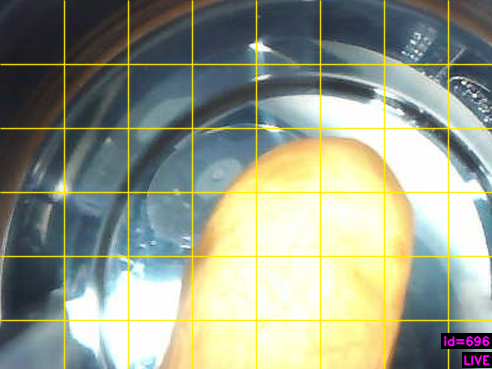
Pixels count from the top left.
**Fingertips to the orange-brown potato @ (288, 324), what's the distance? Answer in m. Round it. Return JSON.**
{"value_m": 0.02}

